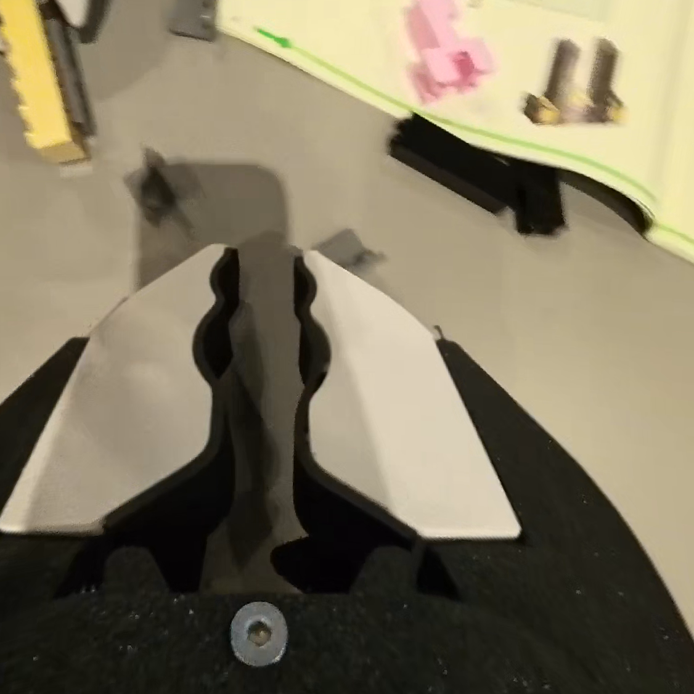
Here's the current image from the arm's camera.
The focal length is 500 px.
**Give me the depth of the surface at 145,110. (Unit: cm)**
14.9 centimeters

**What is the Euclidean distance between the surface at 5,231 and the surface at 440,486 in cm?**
13.8 centimeters

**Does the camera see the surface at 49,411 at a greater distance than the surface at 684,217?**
no

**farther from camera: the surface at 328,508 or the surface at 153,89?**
the surface at 153,89

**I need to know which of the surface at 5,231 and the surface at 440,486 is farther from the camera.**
the surface at 5,231

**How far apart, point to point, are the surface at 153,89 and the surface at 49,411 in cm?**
12.6 centimeters

